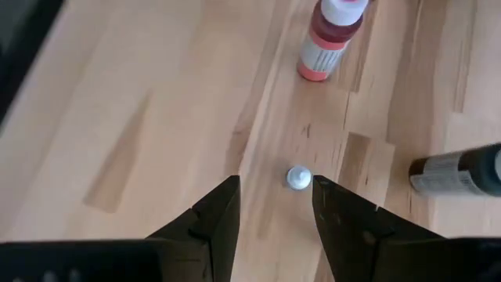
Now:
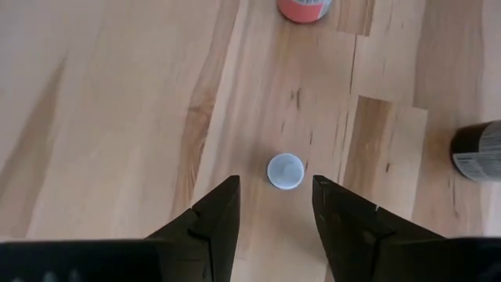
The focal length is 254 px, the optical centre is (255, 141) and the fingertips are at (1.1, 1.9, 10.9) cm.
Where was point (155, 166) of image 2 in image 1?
[208, 170]
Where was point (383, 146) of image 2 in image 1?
[363, 167]
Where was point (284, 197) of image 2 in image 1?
[296, 198]
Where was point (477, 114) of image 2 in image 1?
[427, 150]
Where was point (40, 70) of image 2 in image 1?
[133, 101]
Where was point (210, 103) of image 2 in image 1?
[248, 130]
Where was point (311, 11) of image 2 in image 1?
[320, 75]
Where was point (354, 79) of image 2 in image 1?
[346, 121]
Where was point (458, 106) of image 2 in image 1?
[415, 144]
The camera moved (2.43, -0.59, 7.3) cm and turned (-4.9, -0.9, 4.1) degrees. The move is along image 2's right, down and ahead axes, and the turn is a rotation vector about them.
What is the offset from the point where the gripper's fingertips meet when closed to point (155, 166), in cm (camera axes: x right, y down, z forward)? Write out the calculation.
Match in image 1: (208, 170)
Lens distortion: small
Without the rotation = (208, 170) rotated by (4.9, 0.9, -4.1) degrees = (214, 151)
Parallax in x = 214 - 155 = 59 px
Pixels from centre = 214 - 255 = -41 px
Depth = (focal length · move right - pixels from centre · move ahead) / parallax = (254 · 2.43 - (-41) · 7.3) / 59 = (617.22 - (-299.3)) / 59 = 916.52 / 59 = 15.5 cm
Right of the camera = (x - centre x) · depth / focal length = (155 - 255) · 15.5 / 254 = -6.1 cm
Down from the camera = (y - centre y) · depth / focal length = (166 - 141) · 15.5 / 254 = 1.5 cm
Offset = (right, down, depth) - fingertips = (-6.1, 1.5, 15.5) - (1.1, 1.9, 10.9) = (-7.2, -0.4, 4.6) cm
If I closed now, would that point be between the fingertips? no
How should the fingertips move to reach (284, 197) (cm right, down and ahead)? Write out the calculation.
Match in image 1: (296, 198)
Lens distortion: small
Without the rotation = (296, 198) rotated by (4.9, 0.9, -4.1) degrees = (303, 173)
Parallax in y = 173 - 197 = -24 px
Pixels from centre = 173 - 141 = 32 px
Depth = (focal length · move down - pixels from centre · move ahead) / parallax = (254 · (-0.59) - 32 · 7.3) / (-24) = (-149.86 - 233.6) / (-24) = -383.46 / (-24) = 16.0 cm
Right of the camera = (x - centre x) · depth / focal length = (284 - 255) · 16.0 / 254 = 1.8 cm
Down from the camera = (y - centre y) · depth / focal length = (197 - 141) · 16.0 / 254 = 3.5 cm
Offset = (right, down, depth) - fingertips = (1.8, 3.5, 16.0) - (1.1, 1.9, 10.9) = (0.7, 1.6, 5.1) cm
If I closed now, would that point be between the fingertips? no
